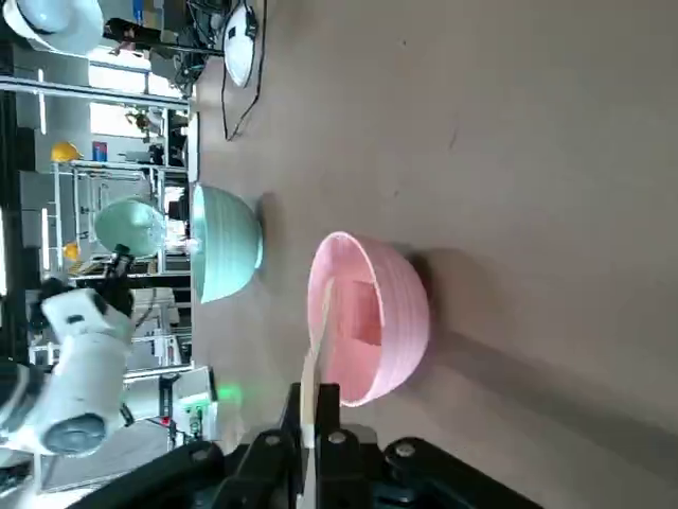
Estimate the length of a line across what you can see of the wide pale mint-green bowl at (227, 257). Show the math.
Physical size: about 16.5 cm
Opposite edges: (226, 192), (226, 296)
Apparent size = 296 - 192 = 104 px
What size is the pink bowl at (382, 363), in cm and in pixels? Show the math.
Physical size: about 10.1 cm
Opposite edges: (368, 239), (368, 401)
Apparent size = 401 - 239 = 162 px
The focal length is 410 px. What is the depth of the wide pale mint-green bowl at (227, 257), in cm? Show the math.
Distance from the camera = focal length * physical size / apparent size = 410 * 16.5 / 104 = 65.0 cm
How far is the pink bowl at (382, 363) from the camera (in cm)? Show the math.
Distance from the camera = focal length * physical size / apparent size = 410 * 10.1 / 162 = 25.6 cm
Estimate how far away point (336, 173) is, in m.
0.423
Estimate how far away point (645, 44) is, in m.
0.162
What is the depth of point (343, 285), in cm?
33.5
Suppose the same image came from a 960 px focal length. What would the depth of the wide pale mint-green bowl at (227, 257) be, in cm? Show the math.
Distance from the camera = focal length * physical size / apparent size = 960 * 16.5 / 104 = 152.3 cm
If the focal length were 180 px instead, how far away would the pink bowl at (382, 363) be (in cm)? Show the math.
Distance from the camera = focal length * physical size / apparent size = 180 * 10.1 / 162 = 11.2 cm
